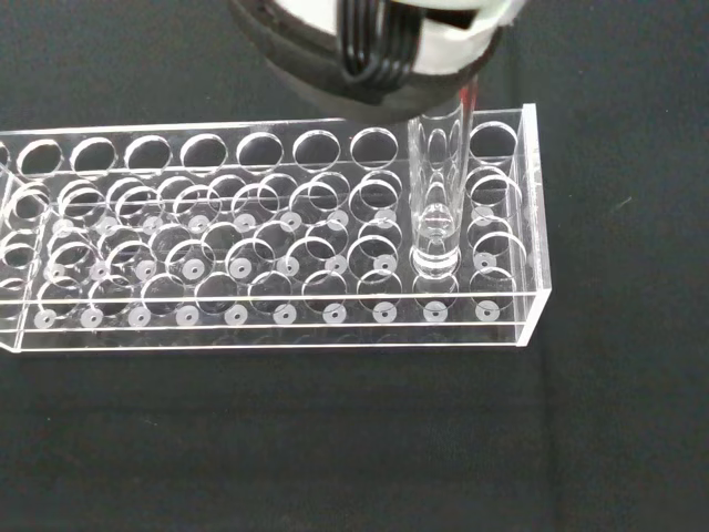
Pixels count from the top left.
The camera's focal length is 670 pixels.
- the surface at <125, 185> depth value: 354 mm.
- the surface at <217, 420>-to-surface at <2, 61> depth gap: 97 mm.
- greater camera distance (the surface at <310, 484>, the surface at <20, 173>): The surface at <20, 173>.
- distance from camera to the surface at <433, 397>: 306 mm.
- the surface at <517, 315> depth from viewpoint: 300 mm.
- the surface at <2, 61> ↔ the surface at <433, 397> distance: 323 mm.
